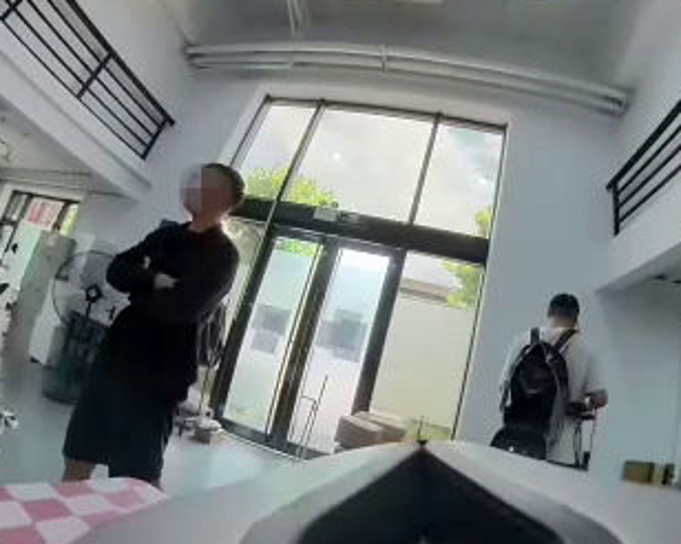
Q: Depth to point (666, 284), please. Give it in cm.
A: 244.4 centimeters
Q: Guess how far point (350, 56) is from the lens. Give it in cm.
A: 391.3 centimeters
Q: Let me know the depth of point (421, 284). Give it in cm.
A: 345.0 centimeters
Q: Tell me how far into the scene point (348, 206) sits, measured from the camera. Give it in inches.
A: 154.6 inches
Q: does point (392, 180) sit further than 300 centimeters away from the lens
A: yes
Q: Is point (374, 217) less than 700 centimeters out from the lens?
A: yes
